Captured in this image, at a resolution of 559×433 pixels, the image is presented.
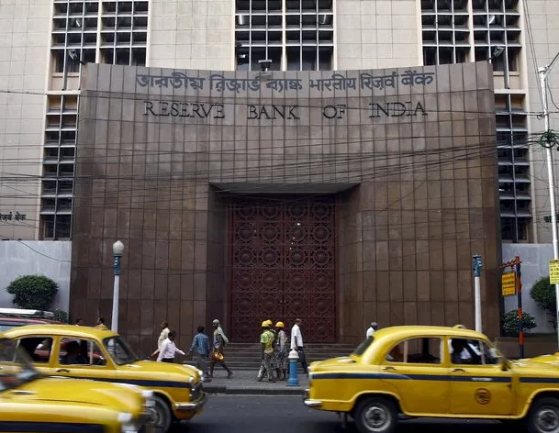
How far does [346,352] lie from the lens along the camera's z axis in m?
21.9

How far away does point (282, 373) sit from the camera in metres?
17.5

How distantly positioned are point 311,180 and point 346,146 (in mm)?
1869

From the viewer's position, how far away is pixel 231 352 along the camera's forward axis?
2144cm

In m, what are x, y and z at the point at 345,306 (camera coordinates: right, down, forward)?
(2.55, 3.48, 23.00)

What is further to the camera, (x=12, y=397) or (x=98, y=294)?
(x=98, y=294)

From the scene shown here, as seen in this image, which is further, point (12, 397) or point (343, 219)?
point (343, 219)

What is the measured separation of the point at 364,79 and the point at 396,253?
6837 mm

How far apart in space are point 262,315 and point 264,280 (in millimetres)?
1359

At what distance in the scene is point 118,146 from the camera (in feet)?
74.0

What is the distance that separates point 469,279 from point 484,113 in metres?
6.27

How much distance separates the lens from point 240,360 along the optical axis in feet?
68.7

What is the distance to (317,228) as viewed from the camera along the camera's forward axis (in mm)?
23913

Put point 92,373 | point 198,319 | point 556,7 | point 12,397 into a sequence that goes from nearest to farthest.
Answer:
1. point 12,397
2. point 92,373
3. point 198,319
4. point 556,7

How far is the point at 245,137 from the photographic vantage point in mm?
22821

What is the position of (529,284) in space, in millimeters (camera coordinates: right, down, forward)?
(10681, 2925, 25470)

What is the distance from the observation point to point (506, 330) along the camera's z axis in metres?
21.4

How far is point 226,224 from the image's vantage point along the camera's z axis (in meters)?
23.7

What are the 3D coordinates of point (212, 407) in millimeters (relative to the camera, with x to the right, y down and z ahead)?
(-1367, 3905, 12228)

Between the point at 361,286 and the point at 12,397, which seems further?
the point at 361,286

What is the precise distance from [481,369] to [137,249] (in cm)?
1543

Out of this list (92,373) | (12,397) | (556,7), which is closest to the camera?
(12,397)

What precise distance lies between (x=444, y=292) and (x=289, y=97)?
9327 mm
